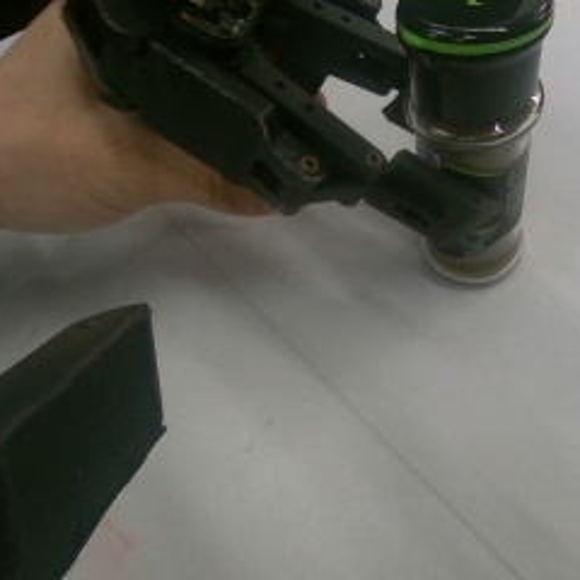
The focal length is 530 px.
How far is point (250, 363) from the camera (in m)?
0.21
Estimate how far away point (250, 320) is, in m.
0.22
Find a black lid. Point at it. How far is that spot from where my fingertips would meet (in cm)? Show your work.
Where the fingertips would meet: pixel (410, 320), depth ≈ 11.2 cm
Black lid: pixel (445, 27), depth ≈ 13.0 cm
Ahead = object depth − fingertip depth = 13.0 − 11.2 = 1.8 cm
Right of the fingertips ≈ 1.0 cm
Down from the fingertips ≈ -7.1 cm
Straight-line distance = √(ahead² + right² + down²) = √(1.8² + 1.0² + (-7.1)²) = 7.4 cm
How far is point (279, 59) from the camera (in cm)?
18.3
